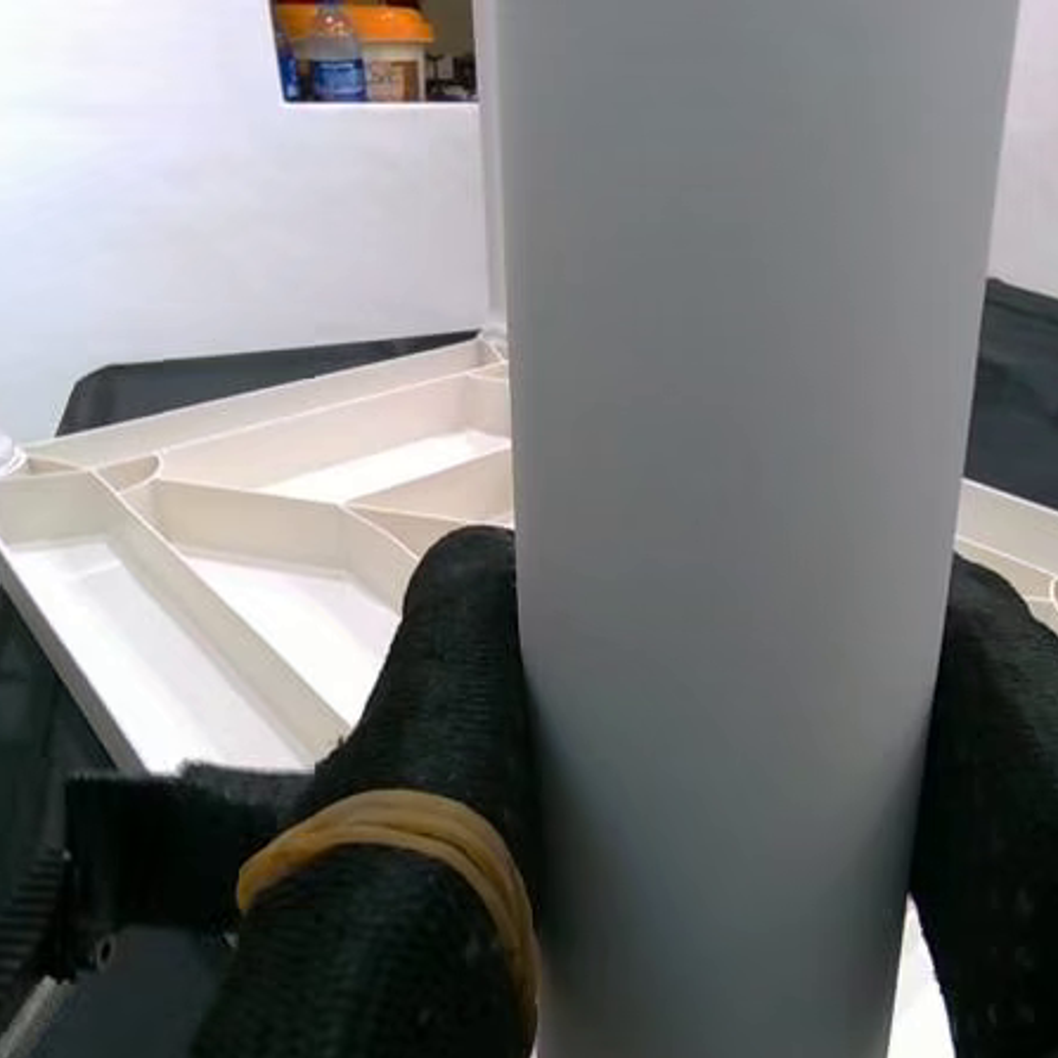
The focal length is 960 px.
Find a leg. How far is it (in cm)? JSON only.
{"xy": [749, 472], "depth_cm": 6.0}
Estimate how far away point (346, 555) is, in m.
0.420
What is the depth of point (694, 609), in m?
0.063
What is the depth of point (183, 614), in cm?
37.0
